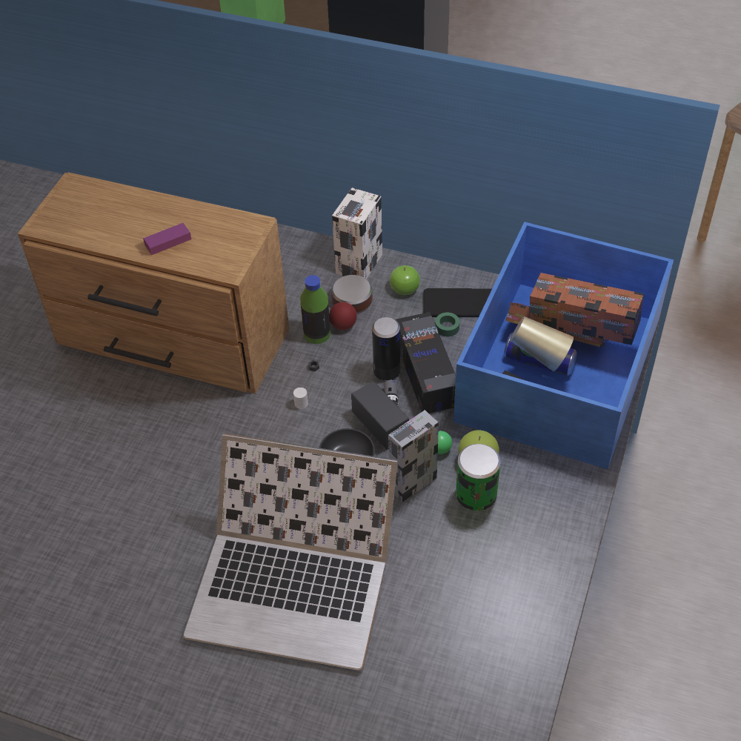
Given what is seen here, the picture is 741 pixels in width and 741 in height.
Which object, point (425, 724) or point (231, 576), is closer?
point (425, 724)

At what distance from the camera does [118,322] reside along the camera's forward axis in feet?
7.21

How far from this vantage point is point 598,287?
85.82 inches

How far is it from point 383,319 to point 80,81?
3.763 ft

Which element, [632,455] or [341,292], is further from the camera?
[632,455]

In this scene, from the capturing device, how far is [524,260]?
235.7 centimetres

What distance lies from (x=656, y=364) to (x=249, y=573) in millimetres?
1657

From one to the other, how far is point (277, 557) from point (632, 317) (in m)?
0.78

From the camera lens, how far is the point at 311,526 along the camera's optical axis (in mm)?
1984

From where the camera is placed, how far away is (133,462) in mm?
2143

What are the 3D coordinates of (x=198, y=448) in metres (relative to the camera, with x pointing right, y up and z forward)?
(-0.324, -0.147, 2.159)

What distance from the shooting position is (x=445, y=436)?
6.934 ft

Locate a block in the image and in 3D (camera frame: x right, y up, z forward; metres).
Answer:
[377, 412], at (0.013, -0.078, 2.132)

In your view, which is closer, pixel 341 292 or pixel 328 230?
pixel 341 292

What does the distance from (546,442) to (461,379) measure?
0.20 meters

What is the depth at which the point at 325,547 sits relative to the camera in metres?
1.99

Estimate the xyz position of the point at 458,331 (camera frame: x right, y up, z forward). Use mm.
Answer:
(178, 79, 2334)

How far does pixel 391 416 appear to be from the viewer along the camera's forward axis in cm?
212.5

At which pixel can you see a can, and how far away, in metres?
(353, 292), 2.364 metres
